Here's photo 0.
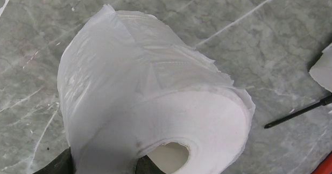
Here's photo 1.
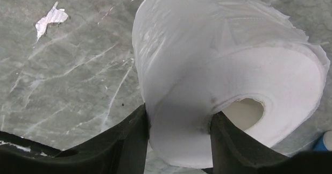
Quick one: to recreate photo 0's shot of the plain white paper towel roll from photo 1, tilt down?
no
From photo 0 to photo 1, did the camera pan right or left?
left
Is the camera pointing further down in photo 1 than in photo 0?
yes
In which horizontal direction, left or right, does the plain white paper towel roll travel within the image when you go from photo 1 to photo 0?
left
